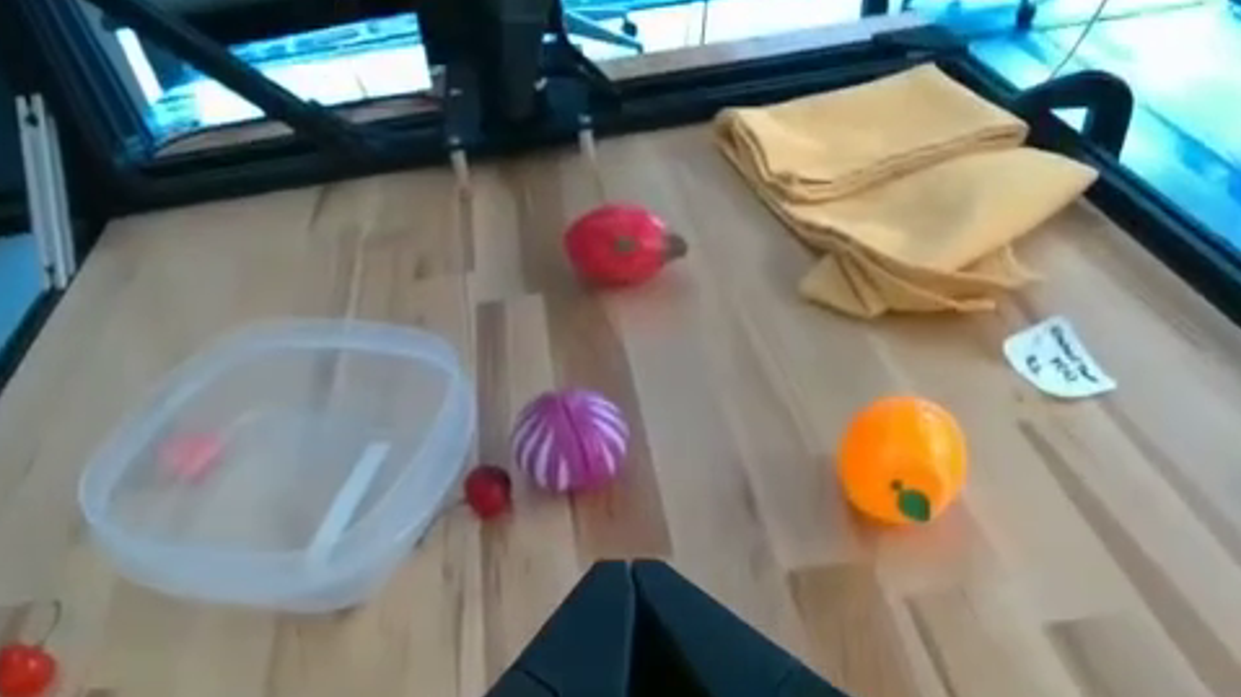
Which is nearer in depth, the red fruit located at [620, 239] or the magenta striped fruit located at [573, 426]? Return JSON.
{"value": "magenta striped fruit"}

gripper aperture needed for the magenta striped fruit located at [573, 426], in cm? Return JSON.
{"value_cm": 5.5}

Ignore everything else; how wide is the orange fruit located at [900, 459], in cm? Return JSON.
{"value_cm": 5.3}

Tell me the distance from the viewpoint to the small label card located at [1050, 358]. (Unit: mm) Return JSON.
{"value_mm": 446}

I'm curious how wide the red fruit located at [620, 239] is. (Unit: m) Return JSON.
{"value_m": 0.060}

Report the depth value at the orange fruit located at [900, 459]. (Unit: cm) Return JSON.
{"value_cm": 35.6}

